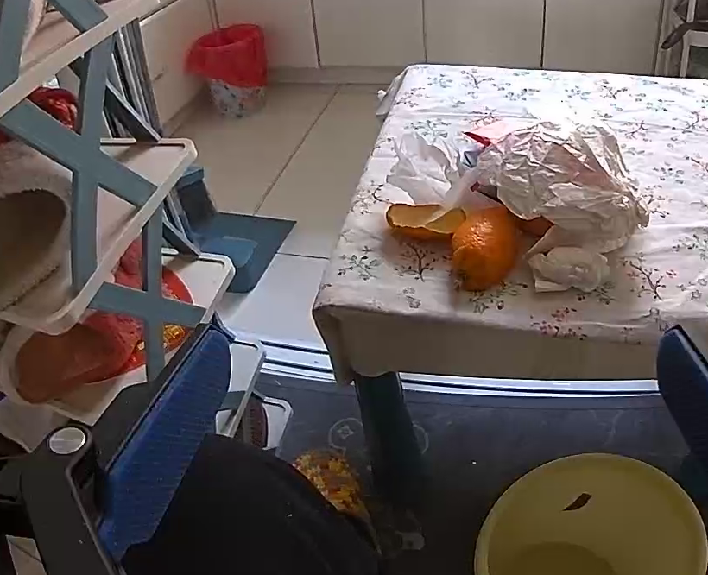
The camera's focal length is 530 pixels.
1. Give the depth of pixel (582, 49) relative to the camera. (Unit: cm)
Pixel (582, 49) sits about 139.0 centimetres away.
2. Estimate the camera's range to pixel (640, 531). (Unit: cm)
50.1 centimetres from the camera.
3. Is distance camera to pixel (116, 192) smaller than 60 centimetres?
yep
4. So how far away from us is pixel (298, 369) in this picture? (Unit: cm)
Maybe 93.7 centimetres.
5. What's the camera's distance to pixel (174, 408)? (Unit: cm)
The depth is 9.5 centimetres.
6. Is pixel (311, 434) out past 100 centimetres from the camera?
nope
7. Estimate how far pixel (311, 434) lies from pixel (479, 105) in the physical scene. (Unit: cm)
My estimate is 56.3 centimetres.
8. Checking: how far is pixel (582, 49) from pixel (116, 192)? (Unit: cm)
Around 147.1 centimetres, point to point.
